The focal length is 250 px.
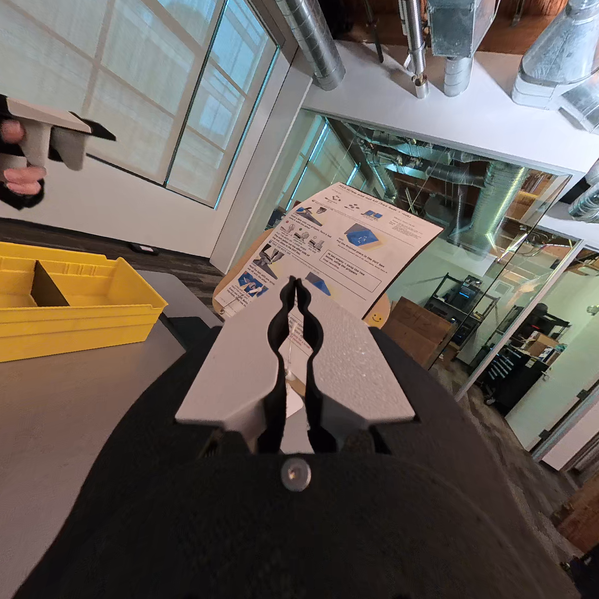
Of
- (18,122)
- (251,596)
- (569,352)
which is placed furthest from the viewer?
(569,352)

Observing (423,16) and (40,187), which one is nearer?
(40,187)

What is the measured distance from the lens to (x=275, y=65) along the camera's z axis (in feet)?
9.90

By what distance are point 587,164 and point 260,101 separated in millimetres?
3258

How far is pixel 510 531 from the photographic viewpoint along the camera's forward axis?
46mm

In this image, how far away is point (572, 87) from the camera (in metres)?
1.77

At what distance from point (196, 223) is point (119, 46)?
65.99 inches

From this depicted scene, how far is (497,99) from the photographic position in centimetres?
217.2

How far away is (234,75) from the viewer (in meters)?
2.83

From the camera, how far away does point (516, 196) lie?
3.63 m

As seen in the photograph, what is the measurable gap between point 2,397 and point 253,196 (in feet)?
11.34

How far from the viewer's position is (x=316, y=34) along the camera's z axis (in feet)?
7.88

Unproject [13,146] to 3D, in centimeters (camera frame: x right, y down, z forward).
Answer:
(-29.5, -15.8, 26.0)

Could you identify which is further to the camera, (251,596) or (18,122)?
(18,122)

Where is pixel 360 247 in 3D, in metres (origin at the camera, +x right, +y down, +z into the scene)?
(0.119, -0.101, 0.491)

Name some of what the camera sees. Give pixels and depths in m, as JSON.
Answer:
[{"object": "yellow bin", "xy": [97, 311], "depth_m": 0.415}]

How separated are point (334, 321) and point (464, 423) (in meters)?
0.05

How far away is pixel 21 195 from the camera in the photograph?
0.30m
